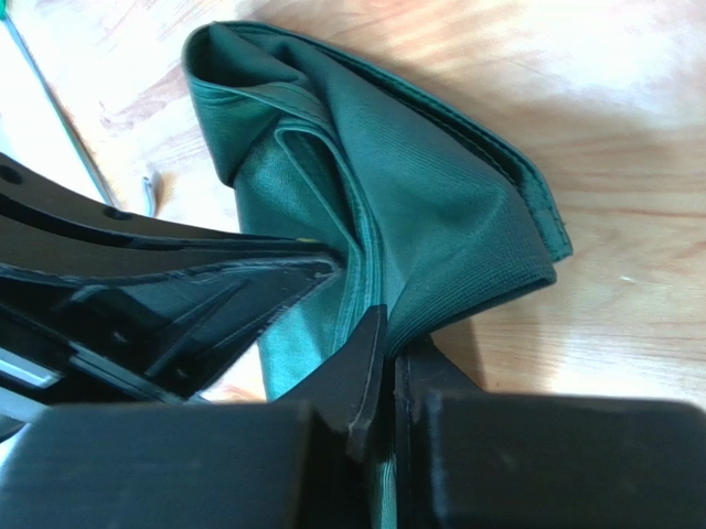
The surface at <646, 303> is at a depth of 11.3 centimeters.
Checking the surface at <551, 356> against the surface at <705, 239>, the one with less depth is the surface at <705, 239>.
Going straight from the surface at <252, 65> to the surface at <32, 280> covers 9.4 centimeters.
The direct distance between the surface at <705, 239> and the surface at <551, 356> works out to 5.9 centimeters.
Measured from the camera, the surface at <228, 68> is 17.0 centimeters away.
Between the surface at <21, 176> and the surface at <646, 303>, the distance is 19.2 centimeters.
